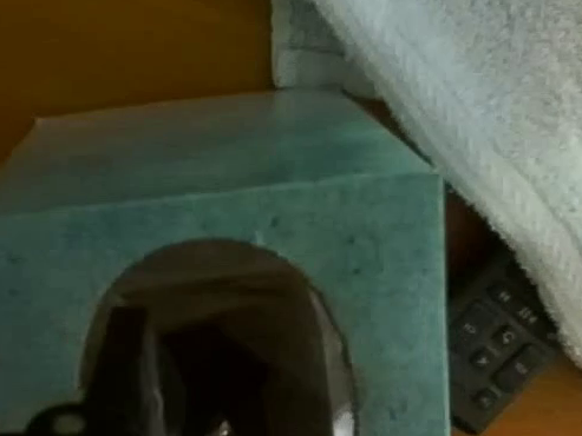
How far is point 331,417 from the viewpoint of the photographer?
0.557 feet

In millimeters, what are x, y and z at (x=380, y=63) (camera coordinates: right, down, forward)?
(30, -53, 297)

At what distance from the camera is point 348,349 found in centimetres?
17.0

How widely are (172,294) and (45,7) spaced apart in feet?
0.572

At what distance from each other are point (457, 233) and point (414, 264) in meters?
0.177

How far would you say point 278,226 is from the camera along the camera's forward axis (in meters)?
0.161

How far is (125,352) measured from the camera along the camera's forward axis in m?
0.137

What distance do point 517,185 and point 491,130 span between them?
0.021 meters

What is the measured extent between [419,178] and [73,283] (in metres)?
0.067

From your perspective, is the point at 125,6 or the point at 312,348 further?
the point at 125,6

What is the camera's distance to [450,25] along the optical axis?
308 millimetres

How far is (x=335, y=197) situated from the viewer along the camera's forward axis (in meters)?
0.161

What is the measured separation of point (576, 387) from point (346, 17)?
7.24 inches

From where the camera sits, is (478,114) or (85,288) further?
(478,114)

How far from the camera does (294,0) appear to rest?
0.302 metres

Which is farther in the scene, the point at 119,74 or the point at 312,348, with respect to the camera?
the point at 119,74

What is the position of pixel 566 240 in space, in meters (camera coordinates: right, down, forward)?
(0.092, 0.008, 0.299)

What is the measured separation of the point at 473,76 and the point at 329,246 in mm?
163

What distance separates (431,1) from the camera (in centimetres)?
30.6

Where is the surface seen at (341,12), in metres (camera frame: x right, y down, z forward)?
(0.017, -0.069, 0.295)

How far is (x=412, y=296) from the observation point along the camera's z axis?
168 mm
